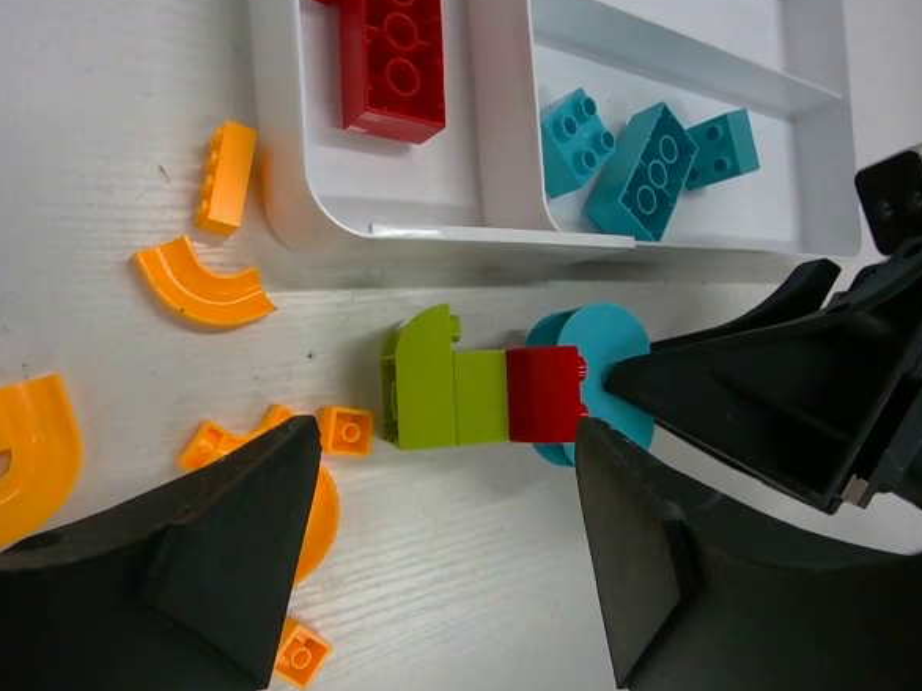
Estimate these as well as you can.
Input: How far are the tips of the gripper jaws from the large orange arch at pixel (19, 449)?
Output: approx. 11.4 centimetres
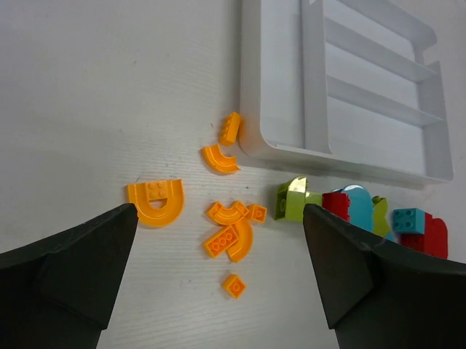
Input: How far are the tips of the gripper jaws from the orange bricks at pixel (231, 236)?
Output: approx. 12.6 centimetres
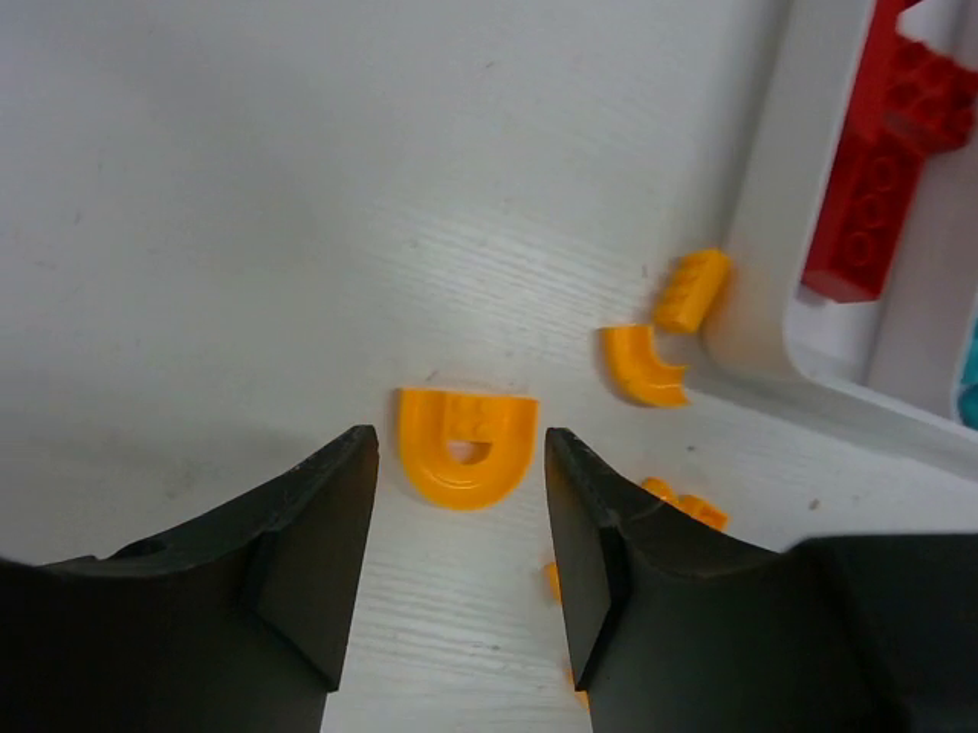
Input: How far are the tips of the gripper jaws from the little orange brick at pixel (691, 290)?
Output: approx. 11.5 centimetres
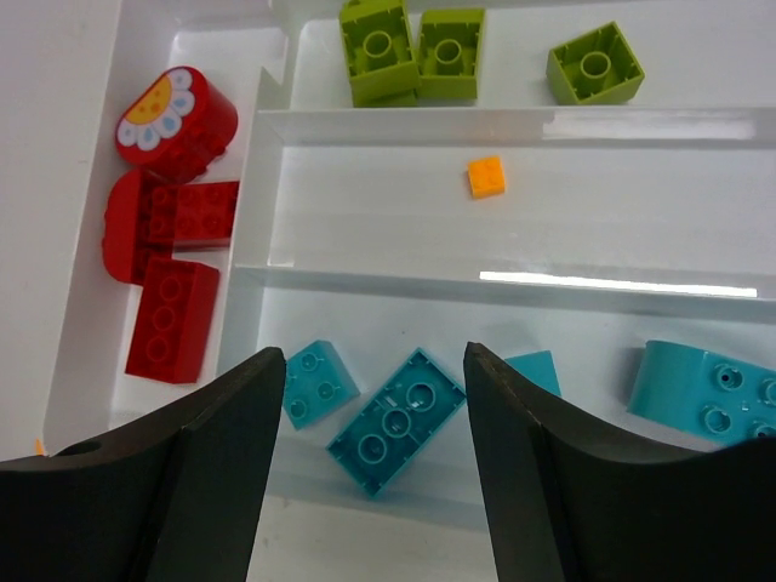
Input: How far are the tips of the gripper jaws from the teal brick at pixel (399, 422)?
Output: approx. 7.6 centimetres
